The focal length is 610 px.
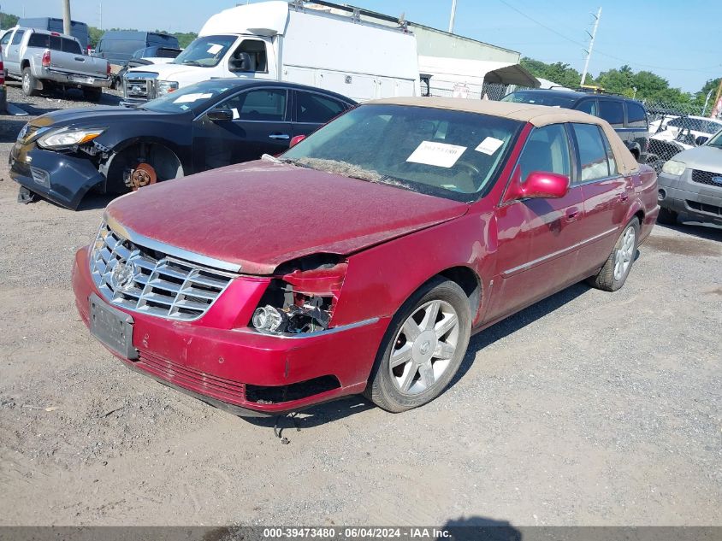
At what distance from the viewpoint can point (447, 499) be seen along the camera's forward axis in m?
2.79

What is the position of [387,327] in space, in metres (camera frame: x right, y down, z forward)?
(0.13, 0.28, 3.03)

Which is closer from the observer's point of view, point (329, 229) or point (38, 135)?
point (329, 229)

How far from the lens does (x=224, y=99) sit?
7.60 meters

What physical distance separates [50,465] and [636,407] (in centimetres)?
331

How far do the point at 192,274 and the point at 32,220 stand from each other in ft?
14.5

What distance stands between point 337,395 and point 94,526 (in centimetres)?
115

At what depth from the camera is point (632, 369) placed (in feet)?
14.2

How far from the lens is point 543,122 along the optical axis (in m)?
4.25

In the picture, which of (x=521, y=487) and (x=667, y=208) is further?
(x=667, y=208)

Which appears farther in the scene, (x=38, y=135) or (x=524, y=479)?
(x=38, y=135)

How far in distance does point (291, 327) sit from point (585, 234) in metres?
2.90

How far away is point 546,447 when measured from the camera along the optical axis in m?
3.28

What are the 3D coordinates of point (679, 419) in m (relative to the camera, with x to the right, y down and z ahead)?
(1.95, 0.91, 3.73)

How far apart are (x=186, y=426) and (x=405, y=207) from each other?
1.64m

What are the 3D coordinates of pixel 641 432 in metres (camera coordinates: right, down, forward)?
(1.63, 0.94, 3.54)

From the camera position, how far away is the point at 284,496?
272 cm

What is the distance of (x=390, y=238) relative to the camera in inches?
119

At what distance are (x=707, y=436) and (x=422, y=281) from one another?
6.60 ft

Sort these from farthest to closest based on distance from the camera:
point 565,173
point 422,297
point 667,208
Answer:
point 667,208, point 565,173, point 422,297

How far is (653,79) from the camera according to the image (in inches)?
2856

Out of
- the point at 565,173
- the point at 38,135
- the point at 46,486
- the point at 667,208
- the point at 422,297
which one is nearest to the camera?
the point at 46,486

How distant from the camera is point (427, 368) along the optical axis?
346cm
